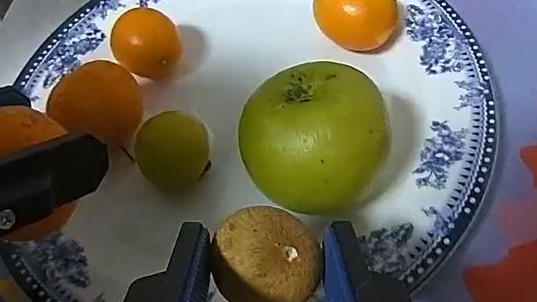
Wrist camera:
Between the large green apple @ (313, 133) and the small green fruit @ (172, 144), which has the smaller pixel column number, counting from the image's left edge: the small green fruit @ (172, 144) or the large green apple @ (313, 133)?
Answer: The small green fruit.
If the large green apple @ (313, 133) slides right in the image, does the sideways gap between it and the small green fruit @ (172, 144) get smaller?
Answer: No.
